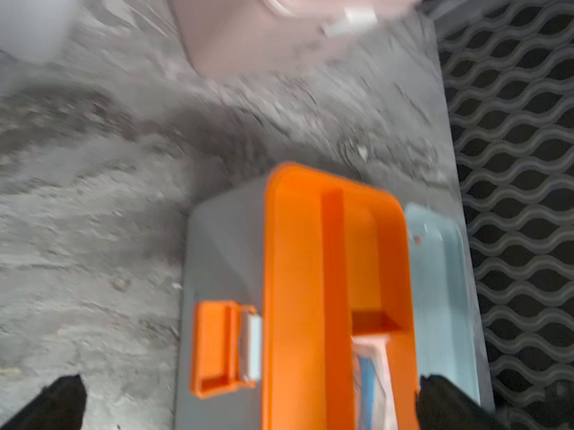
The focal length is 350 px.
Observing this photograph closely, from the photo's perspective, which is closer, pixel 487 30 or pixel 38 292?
pixel 38 292

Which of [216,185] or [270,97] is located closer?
[216,185]

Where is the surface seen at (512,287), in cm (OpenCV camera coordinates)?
(40.6, 12.2, 69.1)

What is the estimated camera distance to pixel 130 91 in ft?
0.996

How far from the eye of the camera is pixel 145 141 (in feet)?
1.008

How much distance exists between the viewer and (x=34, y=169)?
0.245 meters

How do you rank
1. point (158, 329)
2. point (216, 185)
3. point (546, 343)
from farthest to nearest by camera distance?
1. point (546, 343)
2. point (216, 185)
3. point (158, 329)

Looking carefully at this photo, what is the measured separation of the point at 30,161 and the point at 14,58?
0.076 metres

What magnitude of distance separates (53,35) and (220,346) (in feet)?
0.726

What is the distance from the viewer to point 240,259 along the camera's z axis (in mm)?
240

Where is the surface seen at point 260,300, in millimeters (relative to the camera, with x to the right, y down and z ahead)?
(-17, 48, 215)

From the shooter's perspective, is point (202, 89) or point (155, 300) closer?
point (155, 300)

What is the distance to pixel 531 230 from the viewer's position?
674 millimetres

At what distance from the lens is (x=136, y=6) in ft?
1.041

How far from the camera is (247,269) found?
23.1 cm

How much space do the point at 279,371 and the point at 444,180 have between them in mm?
557

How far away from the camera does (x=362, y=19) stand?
12.63 inches

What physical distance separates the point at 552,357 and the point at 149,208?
2.279ft

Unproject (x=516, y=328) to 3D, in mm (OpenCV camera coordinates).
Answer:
(407, 189, 683)

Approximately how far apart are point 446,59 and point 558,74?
21.7cm

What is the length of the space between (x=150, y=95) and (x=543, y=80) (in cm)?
69.5

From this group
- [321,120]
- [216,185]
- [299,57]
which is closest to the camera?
[216,185]

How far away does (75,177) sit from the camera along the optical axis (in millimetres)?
264
